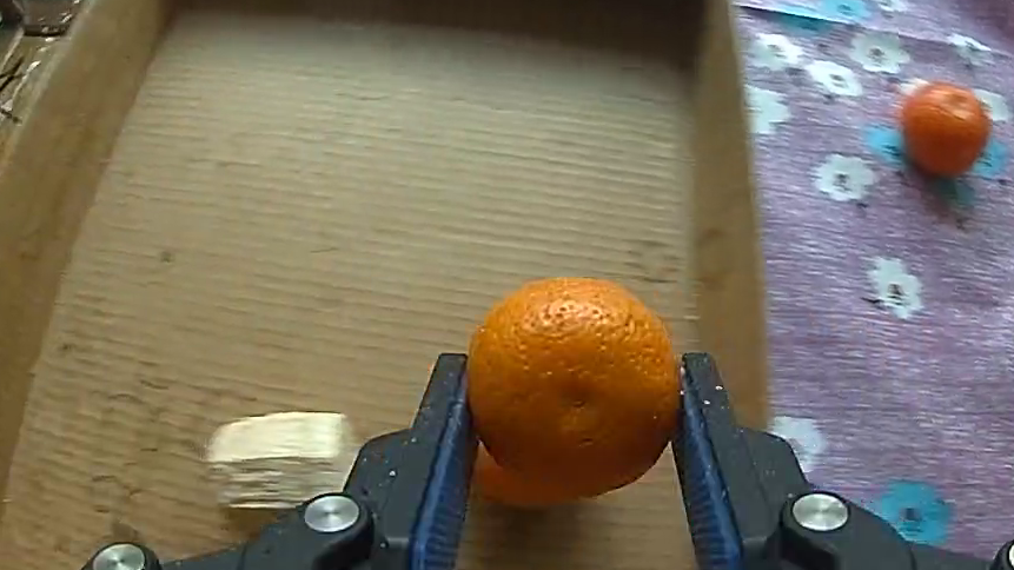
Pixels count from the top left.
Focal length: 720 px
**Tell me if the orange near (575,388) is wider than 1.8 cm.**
Yes

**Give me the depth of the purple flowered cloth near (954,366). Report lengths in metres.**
About 0.201 m

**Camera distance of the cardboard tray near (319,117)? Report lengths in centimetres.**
About 22.2 cm

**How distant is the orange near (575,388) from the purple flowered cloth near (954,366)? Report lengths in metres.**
About 0.157 m

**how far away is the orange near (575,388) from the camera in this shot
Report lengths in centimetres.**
About 10.1 cm

